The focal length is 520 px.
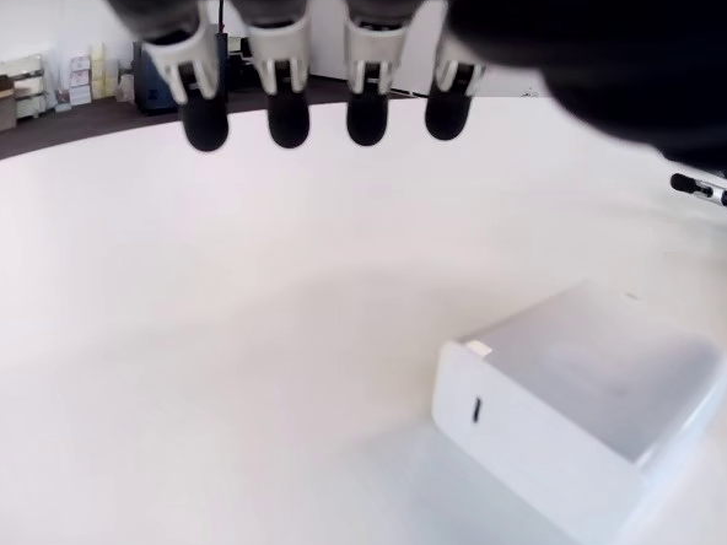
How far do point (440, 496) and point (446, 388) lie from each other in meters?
0.026

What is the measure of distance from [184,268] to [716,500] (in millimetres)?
212

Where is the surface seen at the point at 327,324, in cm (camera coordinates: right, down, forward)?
(-1.2, 1.8, 17.4)

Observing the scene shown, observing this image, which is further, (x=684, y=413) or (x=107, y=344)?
(x=107, y=344)

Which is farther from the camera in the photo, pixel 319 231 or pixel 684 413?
pixel 319 231

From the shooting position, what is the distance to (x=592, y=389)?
98 mm

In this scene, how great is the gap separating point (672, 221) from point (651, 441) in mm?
263

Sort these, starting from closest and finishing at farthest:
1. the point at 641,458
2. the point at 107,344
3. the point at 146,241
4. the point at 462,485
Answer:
the point at 641,458 → the point at 462,485 → the point at 107,344 → the point at 146,241

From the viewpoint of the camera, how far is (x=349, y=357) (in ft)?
0.514

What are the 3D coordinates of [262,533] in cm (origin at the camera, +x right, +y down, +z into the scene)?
(-2.1, 5.6, 9.7)

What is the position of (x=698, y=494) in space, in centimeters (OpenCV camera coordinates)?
(8.9, 5.8, 9.9)

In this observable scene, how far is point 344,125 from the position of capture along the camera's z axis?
1.589 ft

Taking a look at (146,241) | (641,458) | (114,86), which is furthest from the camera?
(114,86)

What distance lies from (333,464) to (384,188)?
0.712 feet

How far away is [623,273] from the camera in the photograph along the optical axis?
21.5cm

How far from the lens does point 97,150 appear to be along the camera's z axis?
1.320ft

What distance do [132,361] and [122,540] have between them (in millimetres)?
70

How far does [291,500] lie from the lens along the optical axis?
10.6 centimetres

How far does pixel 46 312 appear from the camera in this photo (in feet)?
0.558

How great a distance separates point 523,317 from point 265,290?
104 millimetres

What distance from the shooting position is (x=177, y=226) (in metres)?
0.249

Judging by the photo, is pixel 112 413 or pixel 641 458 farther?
pixel 112 413

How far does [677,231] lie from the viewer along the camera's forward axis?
27.3 cm
